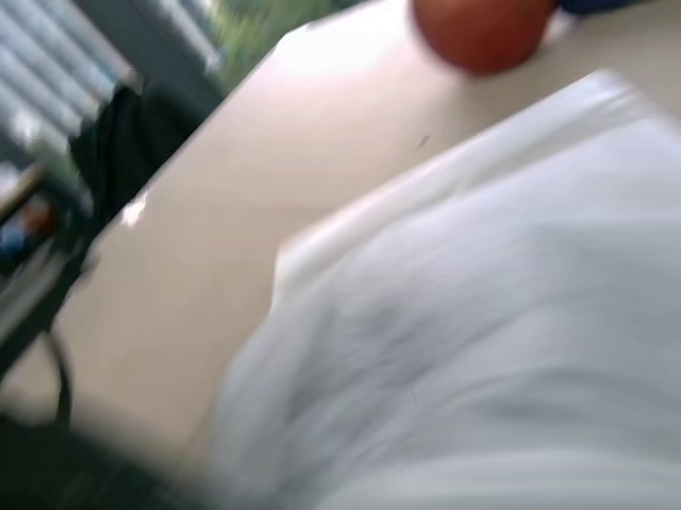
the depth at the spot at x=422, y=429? Depth: 157 mm.
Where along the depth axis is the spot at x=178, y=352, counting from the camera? I'd say 272 mm.
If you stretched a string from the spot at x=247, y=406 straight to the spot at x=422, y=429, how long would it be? Just about 92 mm.
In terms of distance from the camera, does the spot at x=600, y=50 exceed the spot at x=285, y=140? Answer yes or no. no
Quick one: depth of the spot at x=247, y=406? Close to 207 mm.
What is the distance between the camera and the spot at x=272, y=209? About 321 mm from the camera.
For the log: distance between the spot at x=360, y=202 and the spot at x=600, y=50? I'd say 158 mm.
